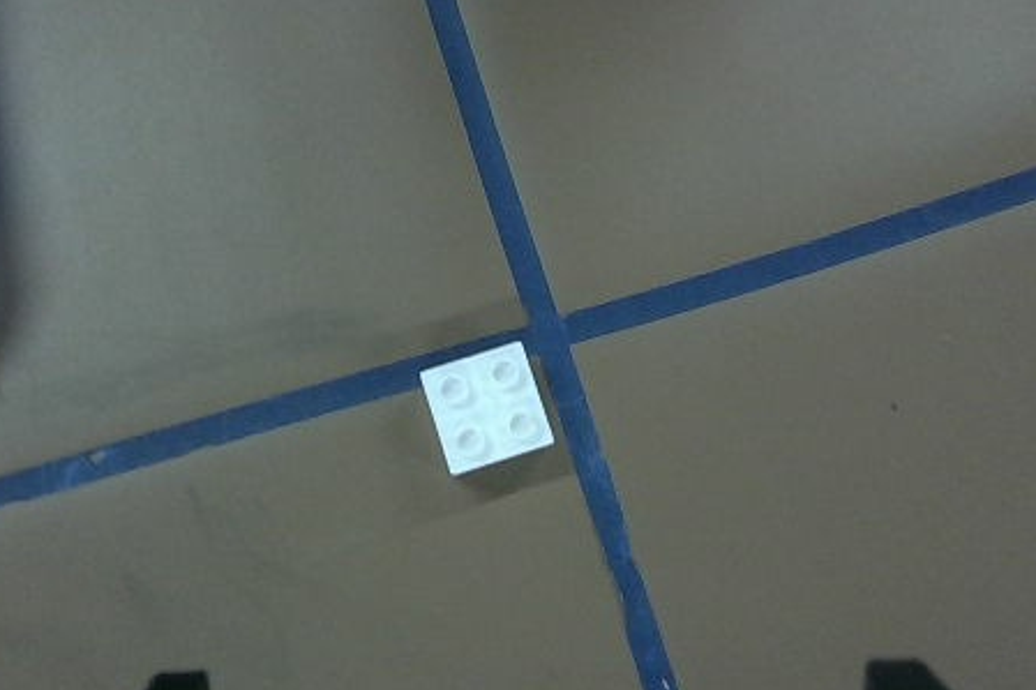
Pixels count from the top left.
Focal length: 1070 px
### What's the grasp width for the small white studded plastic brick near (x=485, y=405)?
3.0 cm.

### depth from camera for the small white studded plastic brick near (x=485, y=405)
31.2 cm.

